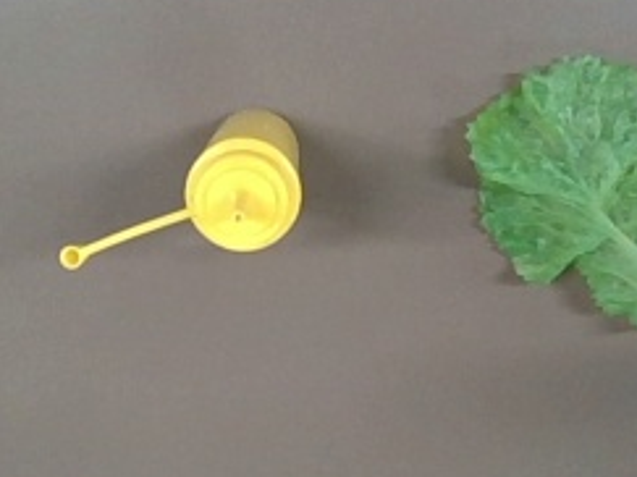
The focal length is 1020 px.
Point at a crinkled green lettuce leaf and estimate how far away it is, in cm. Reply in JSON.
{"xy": [585, 182], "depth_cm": 53.5}
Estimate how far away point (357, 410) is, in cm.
58.5
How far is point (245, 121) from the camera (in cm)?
50.6
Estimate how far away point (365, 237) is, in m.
0.566
